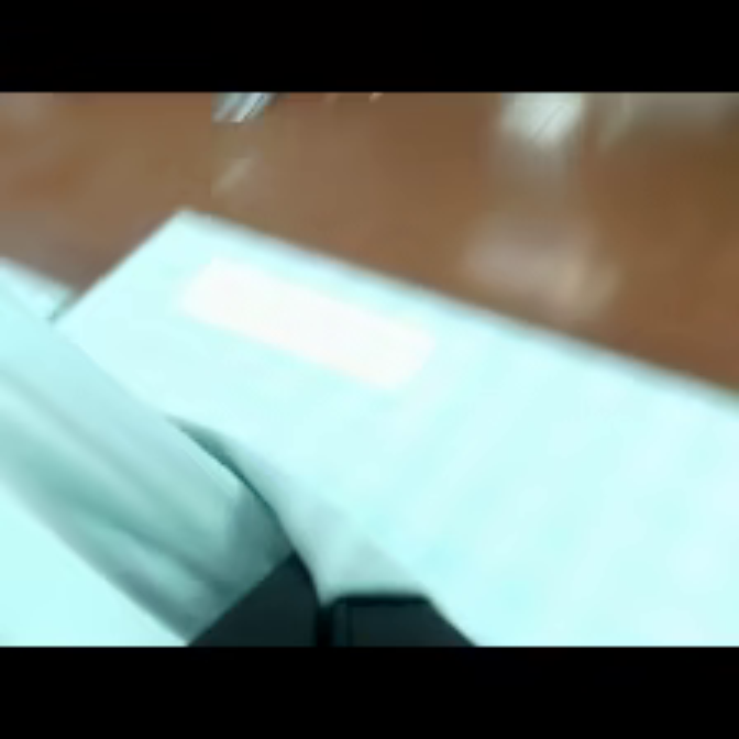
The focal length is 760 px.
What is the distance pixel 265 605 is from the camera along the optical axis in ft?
0.488

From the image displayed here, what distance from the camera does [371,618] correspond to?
0.473 feet

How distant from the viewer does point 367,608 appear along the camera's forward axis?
14.8 cm

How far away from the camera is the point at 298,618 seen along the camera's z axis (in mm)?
145
